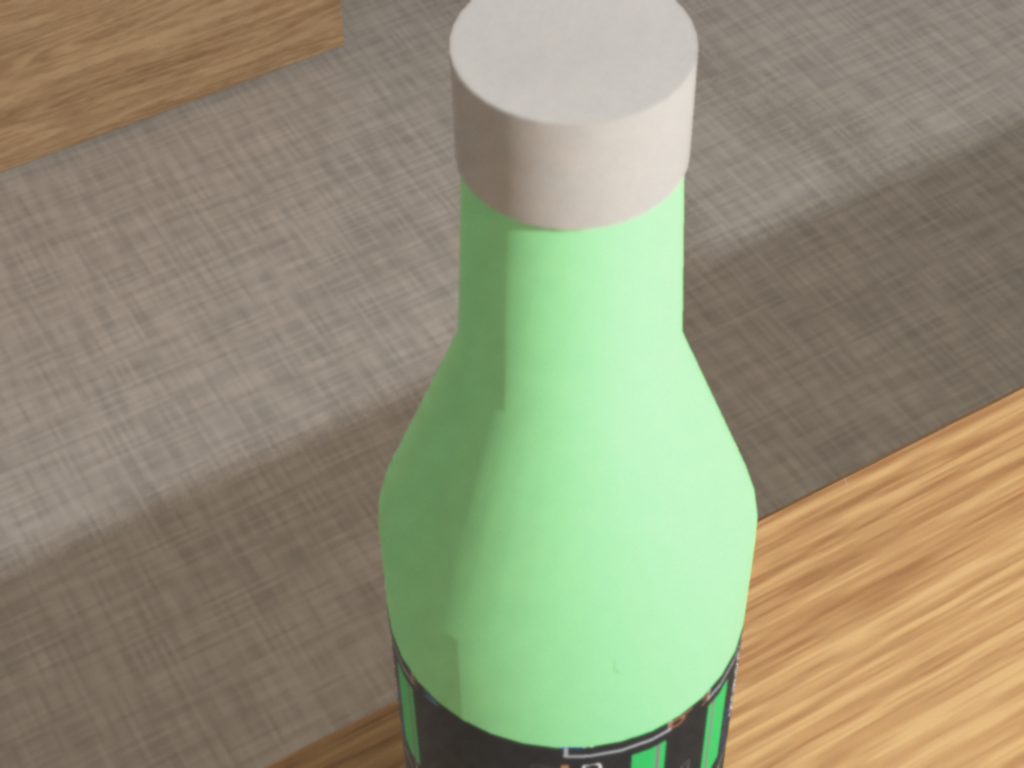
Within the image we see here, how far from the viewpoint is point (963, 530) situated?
1.516 ft

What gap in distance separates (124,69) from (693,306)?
18.88 inches

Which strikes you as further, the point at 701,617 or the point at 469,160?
the point at 701,617

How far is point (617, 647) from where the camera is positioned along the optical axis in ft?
0.903

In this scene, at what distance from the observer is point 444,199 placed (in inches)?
56.17

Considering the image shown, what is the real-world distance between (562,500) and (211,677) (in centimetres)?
92.5

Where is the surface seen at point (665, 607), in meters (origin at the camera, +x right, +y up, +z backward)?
(0.023, -0.033, -0.275)

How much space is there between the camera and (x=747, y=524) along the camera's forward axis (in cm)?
28.8

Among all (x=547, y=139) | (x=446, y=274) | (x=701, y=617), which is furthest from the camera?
(x=446, y=274)

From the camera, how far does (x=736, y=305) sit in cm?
135.0

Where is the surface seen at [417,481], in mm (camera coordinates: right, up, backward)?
(-14, -15, -278)

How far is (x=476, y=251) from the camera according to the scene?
0.241 meters

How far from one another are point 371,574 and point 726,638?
91.8 cm

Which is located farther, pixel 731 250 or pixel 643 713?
pixel 731 250

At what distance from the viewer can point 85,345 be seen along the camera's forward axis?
133.3 centimetres

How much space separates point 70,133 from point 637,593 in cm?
126.2

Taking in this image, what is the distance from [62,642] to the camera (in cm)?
116.9

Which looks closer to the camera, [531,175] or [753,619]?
[531,175]

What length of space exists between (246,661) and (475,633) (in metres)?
0.905

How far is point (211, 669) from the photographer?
45.47 inches

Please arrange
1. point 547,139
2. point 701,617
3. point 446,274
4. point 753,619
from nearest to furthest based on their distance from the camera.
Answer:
point 547,139 → point 701,617 → point 753,619 → point 446,274

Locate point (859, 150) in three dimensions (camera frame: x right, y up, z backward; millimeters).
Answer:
(271, 182, -1456)

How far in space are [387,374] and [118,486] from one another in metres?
0.201
